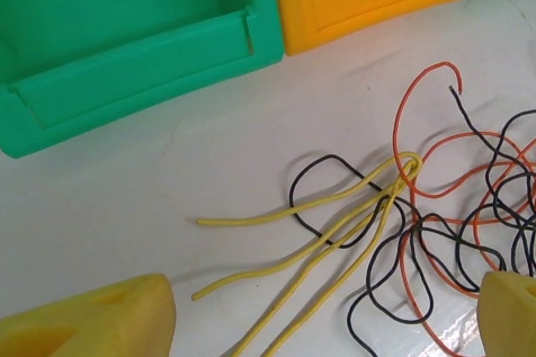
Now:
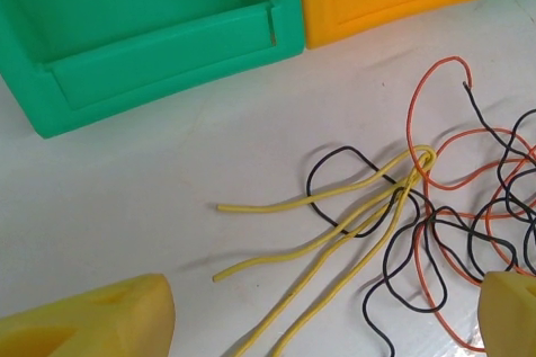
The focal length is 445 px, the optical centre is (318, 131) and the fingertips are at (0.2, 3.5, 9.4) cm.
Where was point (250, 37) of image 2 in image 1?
[226, 47]
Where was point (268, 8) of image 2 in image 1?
[243, 16]
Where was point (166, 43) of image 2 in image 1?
[136, 58]
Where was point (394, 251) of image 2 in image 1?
[379, 261]
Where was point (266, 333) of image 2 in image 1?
[249, 348]
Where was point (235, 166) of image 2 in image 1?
[216, 177]
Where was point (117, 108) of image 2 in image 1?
[88, 126]
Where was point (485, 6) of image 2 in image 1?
[474, 3]
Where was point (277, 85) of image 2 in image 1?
[258, 92]
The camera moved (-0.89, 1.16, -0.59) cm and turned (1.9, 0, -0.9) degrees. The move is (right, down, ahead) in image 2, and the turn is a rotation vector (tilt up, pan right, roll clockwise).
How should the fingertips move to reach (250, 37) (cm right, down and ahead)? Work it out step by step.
Match in image 1: (226, 47)
Lens distortion: small
Corrected for the turn = (226, 47) rotated by (-1.9, 0, 0.9) degrees = (228, 61)
Disparity in y = 61 − 37 = 24 px
Pixels from centre = 61 − 131 = -70 px
Depth = (focal length × move down − pixels from centre × move ahead) / disparity = (445 × 1.16 − (-70) × (-0.59)) / 24 = (516.2 − 41.3) / 24 = 474.9 / 24 = 19.8 cm
Right of the camera = (x − centre x) × depth / focal length = (250 − 318) × 19.8 / 445 = -3.0 cm
Down from the camera = (y − centre y) × depth / focal length = (37 − 131) × 19.8 / 445 = -4.2 cm
Offset = (right, down, depth) − fingertips = (-3.0, -4.2, 19.8) − (0.2, 3.5, 9.4) = (-3.2, -7.7, 10.4) cm
Between the fingers? no
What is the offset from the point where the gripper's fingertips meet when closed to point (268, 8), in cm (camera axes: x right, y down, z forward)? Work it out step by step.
Match in image 1: (243, 16)
Lens distortion: small
Corrected for the turn = (243, 16) rotated by (-1.9, 0, 0.9) degrees = (245, 30)
Disparity in x = 245 − 268 = -23 px
Pixels from centre = 245 − 318 = -73 px
Depth = (focal length × move right − pixels from centre × move ahead) / disparity = (445 × (-0.89) − (-73) × (-0.59)) / (-23) = (-396.05 − 43.07) / (-23) = -439.12 / (-23) = 19.1 cm
Right of the camera = (x − centre x) × depth / focal length = (268 − 318) × 19.1 / 445 = -2.1 cm
Down from the camera = (y − centre y) × depth / focal length = (8 − 131) × 19.1 / 445 = -5.3 cm
Offset = (right, down, depth) − fingertips = (-2.1, -5.3, 19.1) − (0.2, 3.5, 9.4) = (-2.3, -8.8, 9.7) cm
Between the fingers? no
